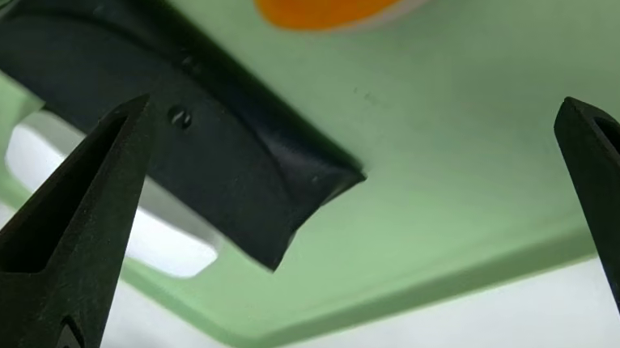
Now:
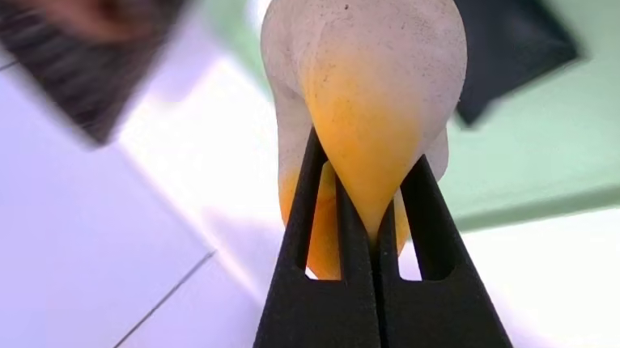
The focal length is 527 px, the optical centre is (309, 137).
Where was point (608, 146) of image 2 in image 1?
[414, 241]
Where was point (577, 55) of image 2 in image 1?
[354, 171]
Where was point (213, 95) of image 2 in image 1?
hidden
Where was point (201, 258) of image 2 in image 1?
out of view
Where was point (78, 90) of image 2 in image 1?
out of view
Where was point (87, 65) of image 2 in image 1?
out of view
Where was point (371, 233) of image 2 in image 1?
on the gripper
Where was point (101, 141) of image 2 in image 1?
out of view
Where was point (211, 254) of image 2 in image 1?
out of view
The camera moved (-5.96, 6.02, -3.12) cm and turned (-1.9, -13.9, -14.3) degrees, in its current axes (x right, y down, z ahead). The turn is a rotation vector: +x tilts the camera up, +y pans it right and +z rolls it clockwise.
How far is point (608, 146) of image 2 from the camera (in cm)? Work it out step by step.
Match in image 1: (414, 241)
Lens distortion: small
Corrected for the turn = (414, 241) rotated by (1.9, 13.9, 14.3) degrees = (524, 271)
Disparity in y = 271 − 146 = 125 px
Pixels from centre = 271 − 137 = 134 px
Depth = (focal length × move down − pixels from centre × move ahead) ÷ disparity = (527 × 6.02 − 134 × (-3.12)) ÷ 125 = (3172.54 − (-418.08)) ÷ 125 = 3590.62 ÷ 125 = 28.7 cm
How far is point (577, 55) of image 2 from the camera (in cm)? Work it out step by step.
Match in image 1: (354, 171)
Lens distortion: small
Corrected for the turn = (354, 171) rotated by (1.9, 13.9, 14.3) degrees = (478, 182)
Disparity in y = 182 − 55 = 127 px
Pixels from centre = 182 − 137 = 45 px
Depth = (focal length × move down − pixels from centre × move ahead) ÷ disparity = (527 × 6.02 − 45 × (-3.12)) ÷ 127 = (3172.54 − (-140.4)) ÷ 127 = 3312.94 ÷ 127 = 26.1 cm
